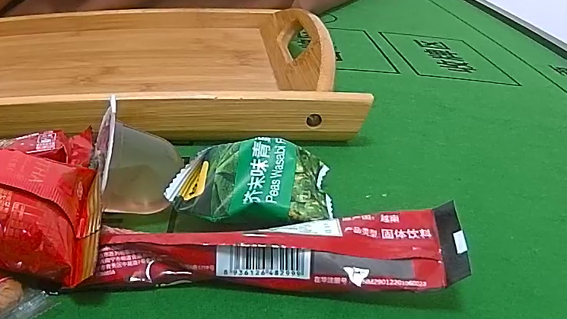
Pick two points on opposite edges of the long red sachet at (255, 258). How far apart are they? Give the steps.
Real size ~ 13.1 cm
Edge pixels: (94, 270), (466, 244)
Size in pixels = sqrt((466 - 94)**2 + (270 - 244)**2) = 373 px
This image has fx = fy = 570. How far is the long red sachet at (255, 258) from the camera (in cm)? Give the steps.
Depth = focal length * real size / size in pixels = 570 * 13.1 / 373 = 20.0 cm
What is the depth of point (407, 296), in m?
0.20
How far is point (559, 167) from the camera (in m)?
0.30
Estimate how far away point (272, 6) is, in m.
0.51
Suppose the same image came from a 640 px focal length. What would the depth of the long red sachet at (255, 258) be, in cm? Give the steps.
Depth = focal length * real size / size in pixels = 640 * 13.1 / 373 = 22.5 cm
